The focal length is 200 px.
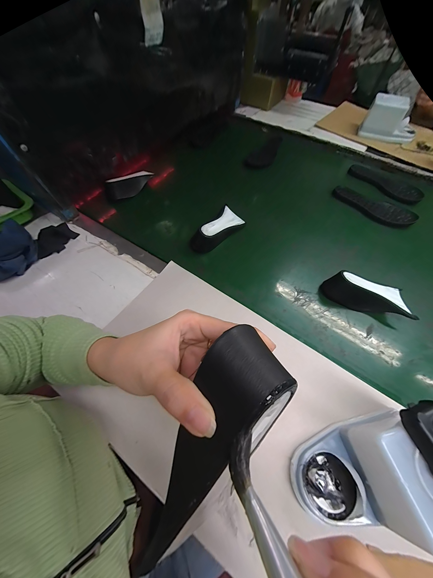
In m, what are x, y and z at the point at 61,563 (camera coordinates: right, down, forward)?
(-0.108, 0.192, 0.142)

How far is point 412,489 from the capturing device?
0.654 feet

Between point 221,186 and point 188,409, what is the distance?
0.841 metres

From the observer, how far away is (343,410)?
320 mm

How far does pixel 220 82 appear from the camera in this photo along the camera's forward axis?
72.4 centimetres

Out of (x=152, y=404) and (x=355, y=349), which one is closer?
(x=152, y=404)

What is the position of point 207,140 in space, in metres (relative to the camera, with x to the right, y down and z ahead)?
(-0.040, -0.640, 0.877)

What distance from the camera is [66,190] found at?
573 mm

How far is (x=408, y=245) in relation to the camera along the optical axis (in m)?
0.527

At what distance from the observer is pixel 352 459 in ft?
0.865

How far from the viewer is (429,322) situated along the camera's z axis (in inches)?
16.94

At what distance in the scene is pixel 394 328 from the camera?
41.9 centimetres

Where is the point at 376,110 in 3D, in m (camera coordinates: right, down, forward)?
(0.570, -0.633, 0.722)

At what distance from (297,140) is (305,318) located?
0.744 m

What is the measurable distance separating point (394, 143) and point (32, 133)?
1.103m

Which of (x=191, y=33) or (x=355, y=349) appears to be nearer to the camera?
(x=355, y=349)

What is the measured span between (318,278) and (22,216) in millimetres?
761

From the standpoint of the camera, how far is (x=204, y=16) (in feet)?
1.831

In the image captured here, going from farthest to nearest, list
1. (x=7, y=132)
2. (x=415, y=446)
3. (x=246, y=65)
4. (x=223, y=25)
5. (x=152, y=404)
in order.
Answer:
(x=246, y=65) → (x=223, y=25) → (x=7, y=132) → (x=152, y=404) → (x=415, y=446)

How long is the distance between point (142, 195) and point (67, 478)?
684mm

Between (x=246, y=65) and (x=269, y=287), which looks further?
(x=246, y=65)

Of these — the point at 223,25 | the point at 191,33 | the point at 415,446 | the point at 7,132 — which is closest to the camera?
the point at 415,446

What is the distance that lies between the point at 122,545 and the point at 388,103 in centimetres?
121.4
